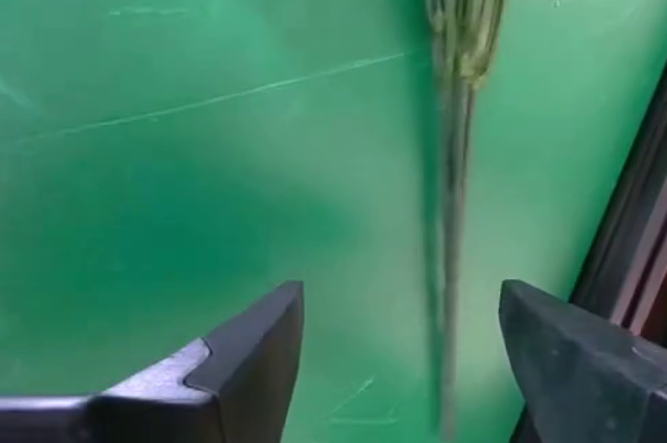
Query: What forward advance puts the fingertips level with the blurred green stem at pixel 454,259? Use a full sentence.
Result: The remaining forward travel before the fingers are even with the blurred green stem at pixel 454,259 is 47 mm.
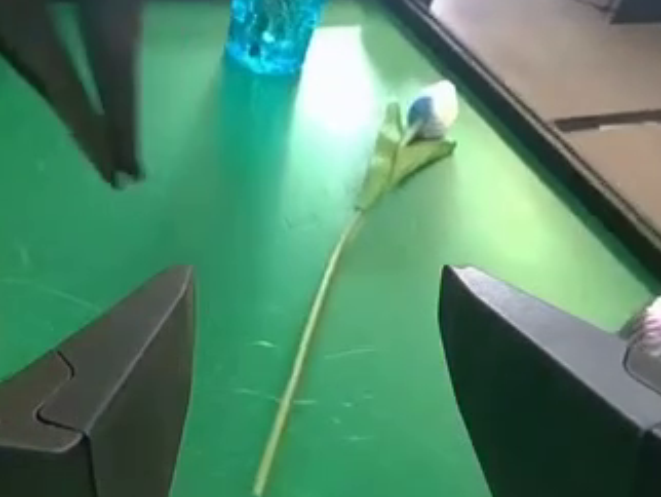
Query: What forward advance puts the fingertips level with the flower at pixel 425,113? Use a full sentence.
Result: The remaining forward travel before the fingers are even with the flower at pixel 425,113 is 383 mm.
